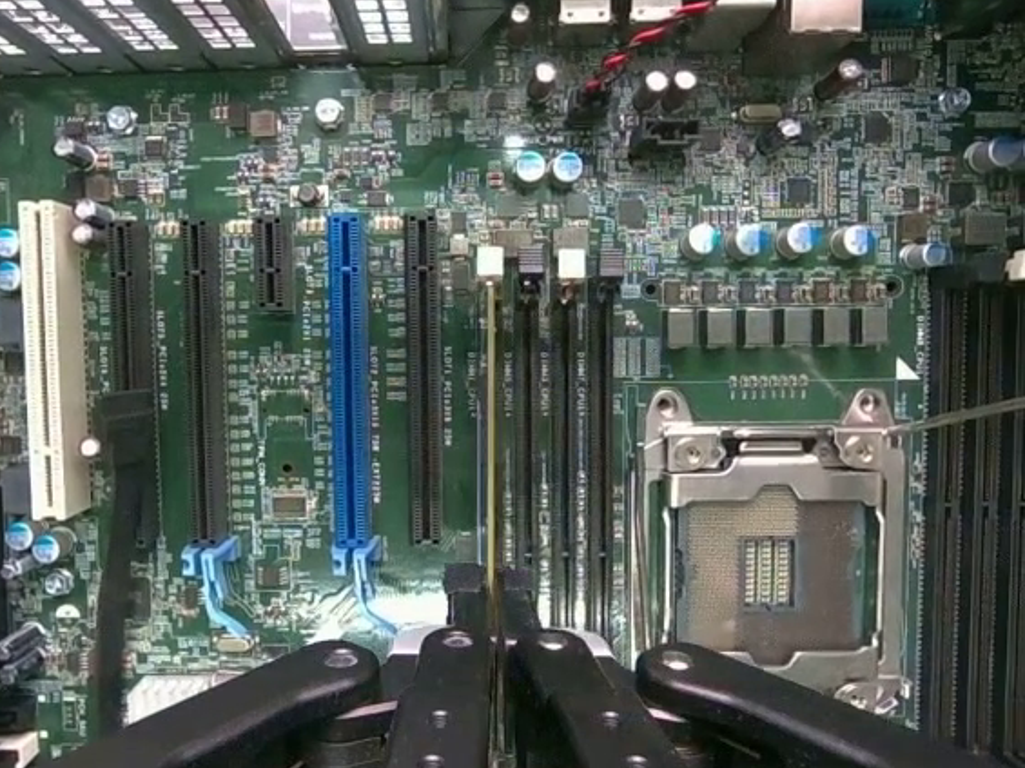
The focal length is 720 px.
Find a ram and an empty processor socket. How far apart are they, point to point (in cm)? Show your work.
Ram: pixel (494, 452), depth ~ 20.0 cm
Empty processor socket: pixel (766, 571), depth ~ 20.1 cm
Gap in the image plane ~ 8.4 cm
Depth gap = 20.1 - 20.0 = 0.1 cm
Total distance = sqrt(gap in the image plane**2 + depth gap**2) = sqrt(8.4**2 + 0.1**2) = 8.4 cm
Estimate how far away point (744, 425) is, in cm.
19.9
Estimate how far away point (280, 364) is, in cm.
20.4
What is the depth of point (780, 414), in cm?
20.0
